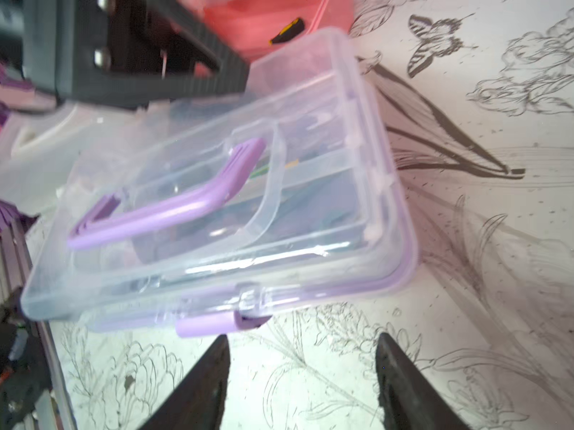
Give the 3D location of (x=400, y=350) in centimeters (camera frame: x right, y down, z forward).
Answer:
(3.9, 4.4, 8.1)

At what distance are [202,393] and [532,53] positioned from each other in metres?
0.348

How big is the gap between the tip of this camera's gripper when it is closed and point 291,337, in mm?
129

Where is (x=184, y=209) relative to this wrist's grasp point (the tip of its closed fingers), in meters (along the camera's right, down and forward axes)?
(-0.056, -0.052, 0.024)

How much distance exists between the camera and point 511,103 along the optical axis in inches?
8.01

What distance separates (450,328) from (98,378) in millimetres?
369

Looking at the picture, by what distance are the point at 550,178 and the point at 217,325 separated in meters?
0.261

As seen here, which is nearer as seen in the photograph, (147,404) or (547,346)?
(547,346)

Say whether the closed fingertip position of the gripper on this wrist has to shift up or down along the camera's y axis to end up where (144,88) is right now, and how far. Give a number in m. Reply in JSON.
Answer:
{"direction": "up", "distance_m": 0.107}

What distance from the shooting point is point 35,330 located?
365 mm

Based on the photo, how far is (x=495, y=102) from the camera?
210 mm

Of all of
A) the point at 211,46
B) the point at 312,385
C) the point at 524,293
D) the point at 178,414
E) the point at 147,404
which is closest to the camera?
the point at 178,414

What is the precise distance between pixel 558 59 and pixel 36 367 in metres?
0.655

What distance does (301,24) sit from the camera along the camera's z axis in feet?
1.213

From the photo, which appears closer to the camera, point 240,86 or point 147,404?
point 240,86

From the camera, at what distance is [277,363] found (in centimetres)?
21.1

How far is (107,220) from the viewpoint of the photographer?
14.5 cm

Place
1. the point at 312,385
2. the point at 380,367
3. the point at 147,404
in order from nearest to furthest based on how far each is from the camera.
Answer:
the point at 380,367 → the point at 312,385 → the point at 147,404

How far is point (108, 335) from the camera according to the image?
0.311 m

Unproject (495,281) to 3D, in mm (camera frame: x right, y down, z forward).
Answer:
(151, 44, 165)

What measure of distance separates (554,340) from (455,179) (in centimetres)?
12.1

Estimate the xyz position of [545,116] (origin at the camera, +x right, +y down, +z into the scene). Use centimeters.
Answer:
(21.8, -7.7, 18.8)

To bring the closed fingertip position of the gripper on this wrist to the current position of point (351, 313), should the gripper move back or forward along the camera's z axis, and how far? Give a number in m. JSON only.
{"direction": "forward", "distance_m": 0.104}

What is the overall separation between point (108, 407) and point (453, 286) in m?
0.359

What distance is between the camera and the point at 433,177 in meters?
0.210

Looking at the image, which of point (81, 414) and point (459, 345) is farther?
point (81, 414)

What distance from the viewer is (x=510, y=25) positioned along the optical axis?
0.756 feet
